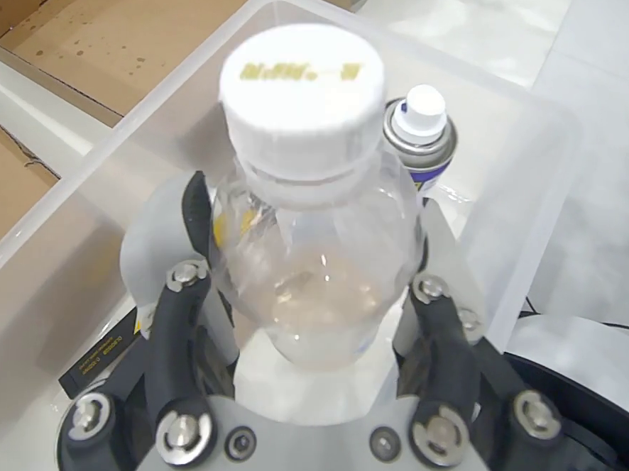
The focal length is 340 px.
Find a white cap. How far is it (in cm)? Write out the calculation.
Position in the image: (419, 119)
Edge pixels: (402, 138), (441, 94)
Span in pixels = √((441 - 402)² + (138 - 94)²) = 59 px
Physical span ≈ 2.4 cm
Depth = focal length × physical span / span in pixels = 340 × 2.4 / 59 = 13.8 cm
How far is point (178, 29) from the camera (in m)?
0.331
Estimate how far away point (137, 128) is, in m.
0.165
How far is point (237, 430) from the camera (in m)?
0.061
